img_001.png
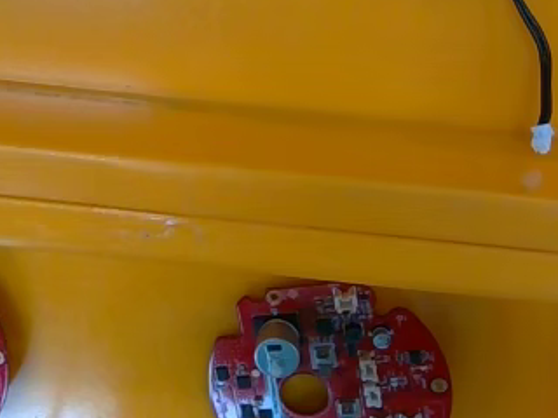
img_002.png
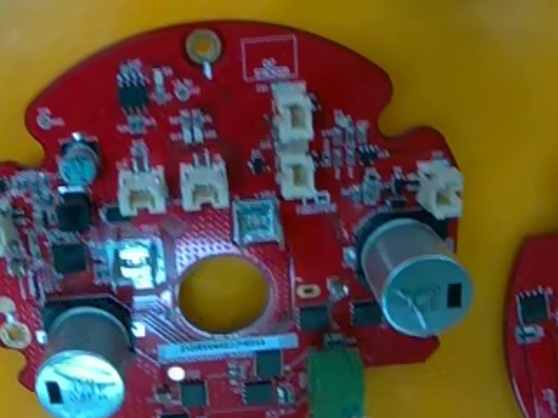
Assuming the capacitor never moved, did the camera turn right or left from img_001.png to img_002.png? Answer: left
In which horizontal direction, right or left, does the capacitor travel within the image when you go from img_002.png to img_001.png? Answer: left
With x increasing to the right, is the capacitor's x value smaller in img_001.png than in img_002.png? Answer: yes
